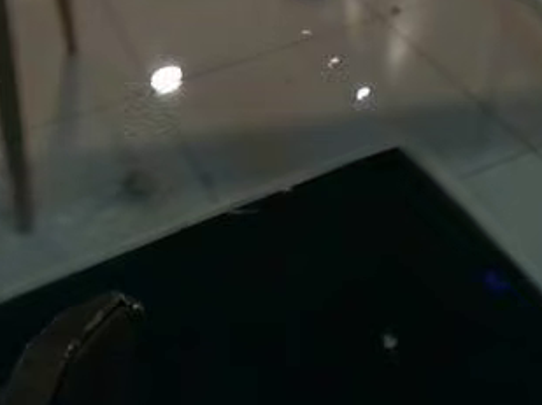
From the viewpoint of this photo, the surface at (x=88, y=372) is 87 mm away.
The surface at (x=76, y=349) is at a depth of 86 mm.
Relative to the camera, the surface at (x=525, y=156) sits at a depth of 1184 mm.
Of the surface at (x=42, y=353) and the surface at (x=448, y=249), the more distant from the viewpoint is the surface at (x=448, y=249).
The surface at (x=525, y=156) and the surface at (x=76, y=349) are 1191 mm apart.
